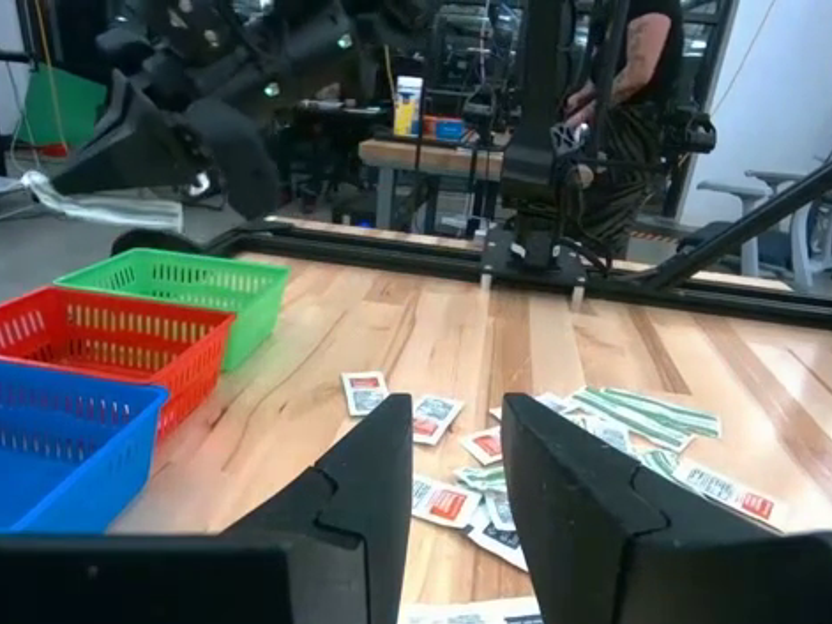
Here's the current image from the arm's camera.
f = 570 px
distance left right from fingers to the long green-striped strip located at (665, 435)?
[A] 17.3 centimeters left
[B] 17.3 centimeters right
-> B
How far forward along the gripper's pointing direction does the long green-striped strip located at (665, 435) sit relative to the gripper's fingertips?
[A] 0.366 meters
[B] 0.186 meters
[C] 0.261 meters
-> C
